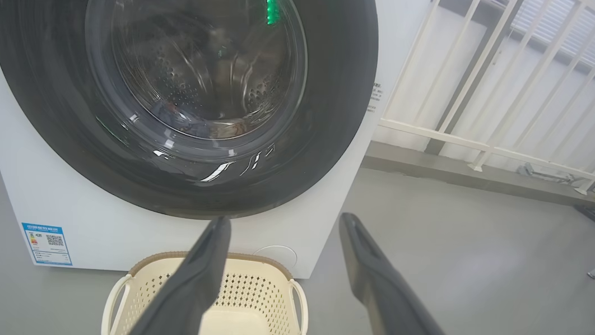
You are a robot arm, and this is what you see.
[request] what depth is the blue sticker near <46, 243> at
(Unit: meters) Use a full sentence.
[reply] From where the picture was taken, the blue sticker near <46, 243> is about 0.47 m away.
[request] Checking: how far is point <277, 290> from my camera right now? (Unit: meters) Use a full sentence.
[reply] From the lens, point <277, 290> is about 0.53 m away.
[request] I'd like to know how much farther point <566, 197> is than point <573, 53> from where the camera is. (Unit: meters) Use a full sentence.
[reply] The camera's distance to point <566, 197> is greater than its distance to point <573, 53> by 0.34 m.
